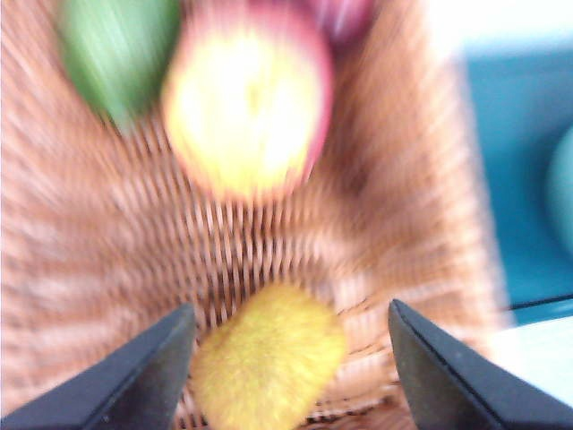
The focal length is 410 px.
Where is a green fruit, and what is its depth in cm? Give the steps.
Pixel: (117, 49)
Edges: (64, 64), (166, 64)
Size in pixels = 166 − 64 = 102 px
Physical size ≈ 4.6 cm
Depth = focal length × physical size ÷ size in pixels = 410 × 4.6 ÷ 102 = 18.5 cm
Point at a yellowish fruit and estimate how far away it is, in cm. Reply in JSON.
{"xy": [269, 359], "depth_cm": 16.1}
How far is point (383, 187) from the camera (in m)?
0.213
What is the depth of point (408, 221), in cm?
19.8
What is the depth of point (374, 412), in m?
0.207
